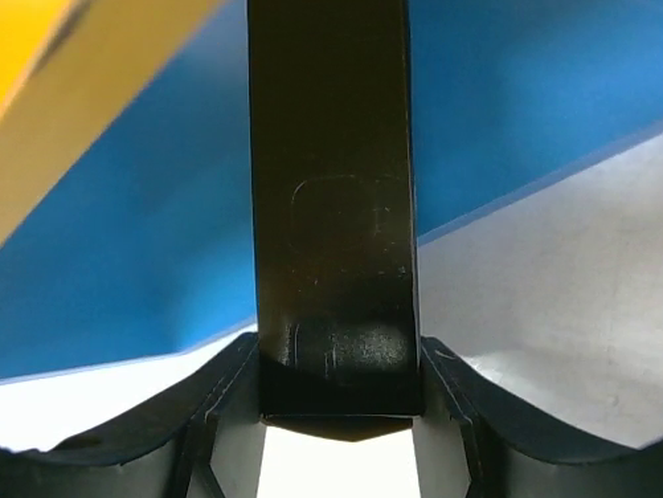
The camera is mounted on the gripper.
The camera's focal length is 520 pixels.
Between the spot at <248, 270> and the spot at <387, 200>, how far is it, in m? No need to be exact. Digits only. 0.12
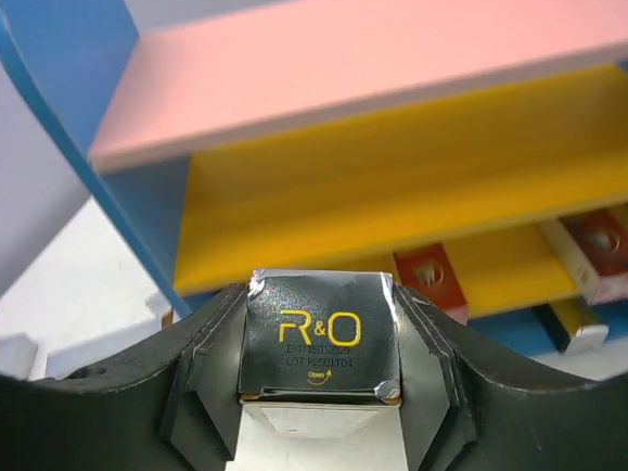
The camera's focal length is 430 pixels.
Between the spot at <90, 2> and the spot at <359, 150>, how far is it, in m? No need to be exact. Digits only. 0.26
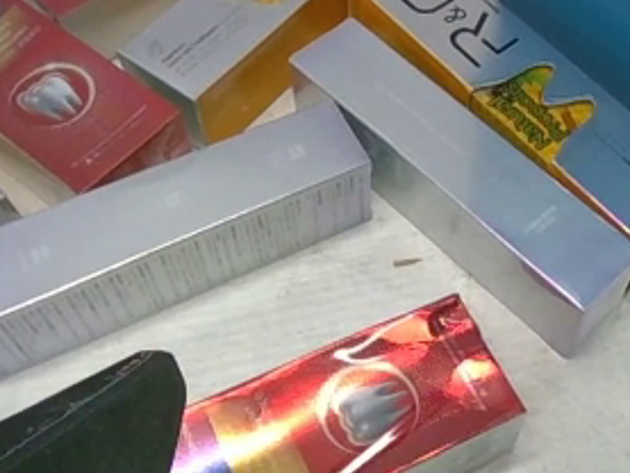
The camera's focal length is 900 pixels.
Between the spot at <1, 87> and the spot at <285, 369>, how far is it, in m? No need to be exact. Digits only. 0.18
